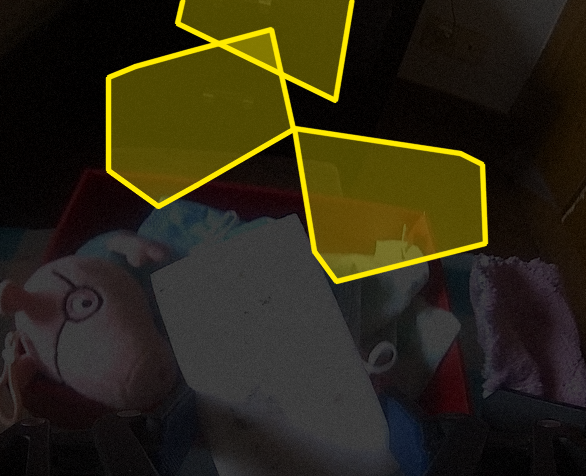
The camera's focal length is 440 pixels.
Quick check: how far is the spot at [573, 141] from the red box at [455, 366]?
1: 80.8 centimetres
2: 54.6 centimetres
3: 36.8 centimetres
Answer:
1
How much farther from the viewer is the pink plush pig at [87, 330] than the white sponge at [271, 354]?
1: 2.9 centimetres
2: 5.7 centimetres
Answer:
2
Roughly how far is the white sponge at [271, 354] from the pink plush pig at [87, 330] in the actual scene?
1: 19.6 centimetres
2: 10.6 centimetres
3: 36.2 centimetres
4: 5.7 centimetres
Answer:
2
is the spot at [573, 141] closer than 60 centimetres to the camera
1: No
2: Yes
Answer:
1
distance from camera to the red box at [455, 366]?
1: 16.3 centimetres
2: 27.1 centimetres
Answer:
2
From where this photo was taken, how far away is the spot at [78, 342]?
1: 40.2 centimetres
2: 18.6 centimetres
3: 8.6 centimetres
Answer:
2
